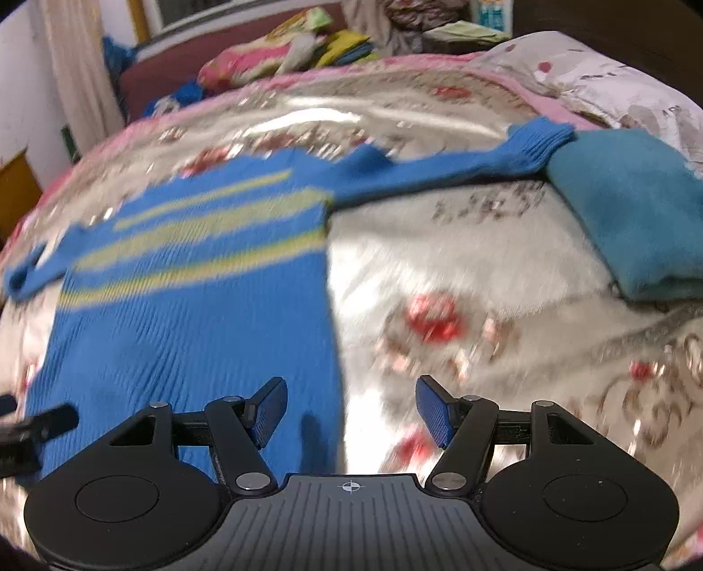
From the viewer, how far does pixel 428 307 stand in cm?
23.6

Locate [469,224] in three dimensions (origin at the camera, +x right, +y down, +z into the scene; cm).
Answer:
(10.7, -5.6, 28.7)

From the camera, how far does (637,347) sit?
0.186 m

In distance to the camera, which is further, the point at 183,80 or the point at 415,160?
the point at 183,80

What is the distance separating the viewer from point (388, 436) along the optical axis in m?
0.176

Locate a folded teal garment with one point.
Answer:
[638,217]

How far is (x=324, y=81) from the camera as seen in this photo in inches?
33.04

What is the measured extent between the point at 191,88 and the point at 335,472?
6.951ft

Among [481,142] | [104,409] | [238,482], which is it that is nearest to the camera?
[238,482]

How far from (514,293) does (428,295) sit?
69 millimetres

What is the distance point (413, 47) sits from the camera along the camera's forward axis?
1.608 metres

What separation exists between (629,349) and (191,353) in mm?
333

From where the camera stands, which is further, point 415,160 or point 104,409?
point 415,160

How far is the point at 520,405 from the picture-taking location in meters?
0.177

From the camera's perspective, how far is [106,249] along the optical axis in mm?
347

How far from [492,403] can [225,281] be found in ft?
0.773

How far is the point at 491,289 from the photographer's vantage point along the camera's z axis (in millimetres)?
240

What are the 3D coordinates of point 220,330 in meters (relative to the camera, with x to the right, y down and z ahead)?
(-0.098, 0.033, 0.235)
